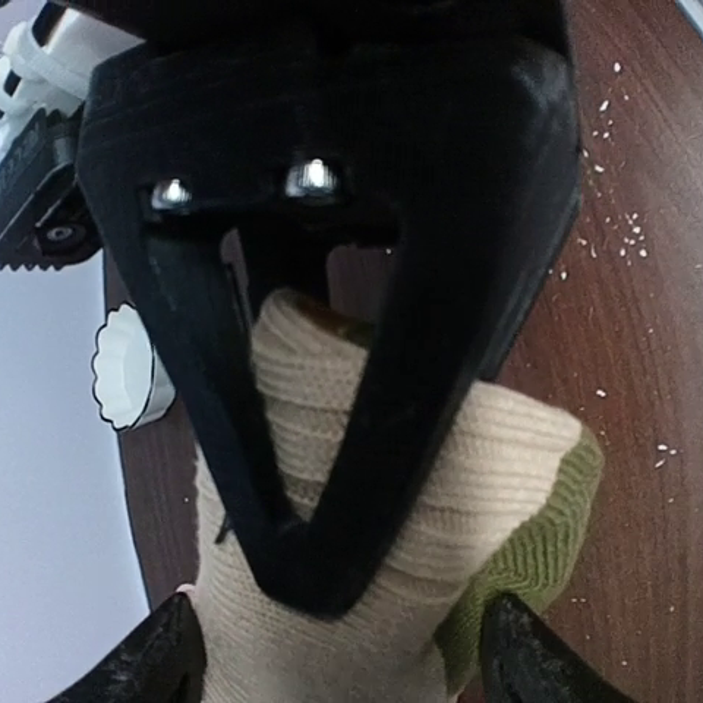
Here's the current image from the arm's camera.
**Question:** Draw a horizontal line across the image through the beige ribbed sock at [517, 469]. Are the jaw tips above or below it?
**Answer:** below

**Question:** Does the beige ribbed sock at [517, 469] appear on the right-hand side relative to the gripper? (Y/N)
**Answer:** Y

